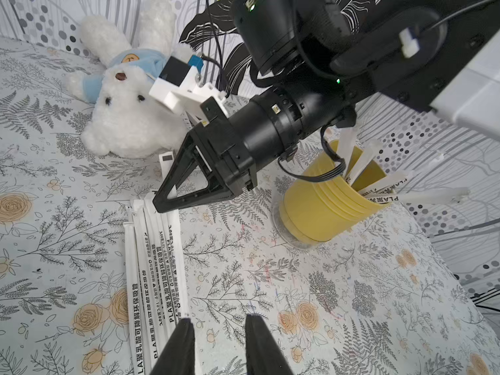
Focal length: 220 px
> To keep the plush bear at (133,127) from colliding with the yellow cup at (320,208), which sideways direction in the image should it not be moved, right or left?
right
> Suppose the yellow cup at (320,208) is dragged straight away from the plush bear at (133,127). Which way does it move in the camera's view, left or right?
right
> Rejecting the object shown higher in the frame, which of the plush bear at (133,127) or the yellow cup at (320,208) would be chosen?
the yellow cup
